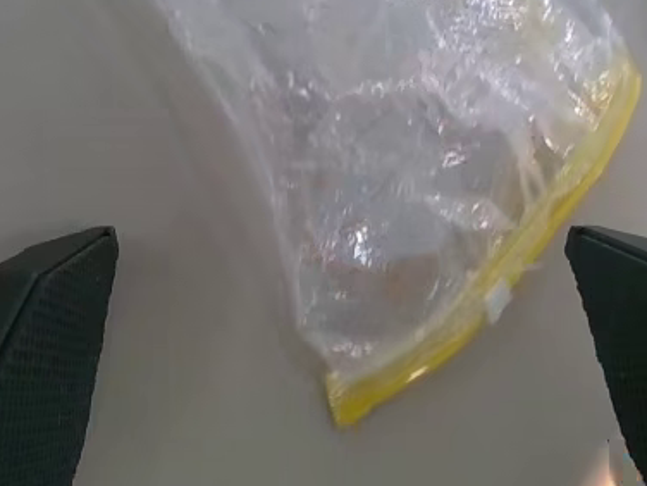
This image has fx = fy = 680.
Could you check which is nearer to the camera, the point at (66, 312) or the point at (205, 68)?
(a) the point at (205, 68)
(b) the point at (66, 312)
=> (b) the point at (66, 312)
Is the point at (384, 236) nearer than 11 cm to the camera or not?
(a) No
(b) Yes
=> (a) No
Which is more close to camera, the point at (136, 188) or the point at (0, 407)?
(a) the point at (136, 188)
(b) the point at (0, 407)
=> (b) the point at (0, 407)
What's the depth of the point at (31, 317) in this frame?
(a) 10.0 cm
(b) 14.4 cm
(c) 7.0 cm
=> (c) 7.0 cm
